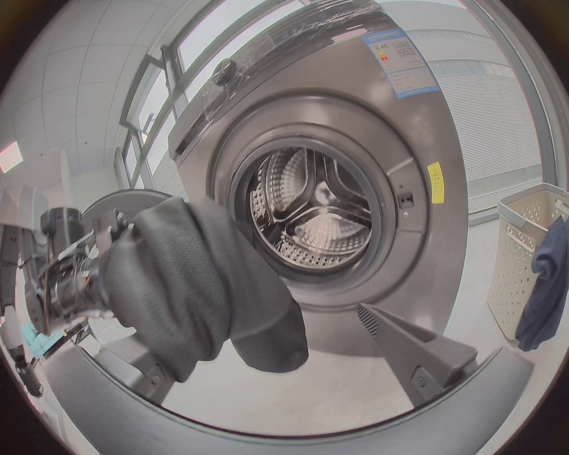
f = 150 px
I'm wondering how far point [352, 294] is from point [289, 235]. Give it in inches. Number only. 16.1
Which object lies further away from the lens, point [289, 235] or point [418, 182]? point [289, 235]
Depth ordering question: point [266, 223] in front of point [406, 173] relative to the camera? No.
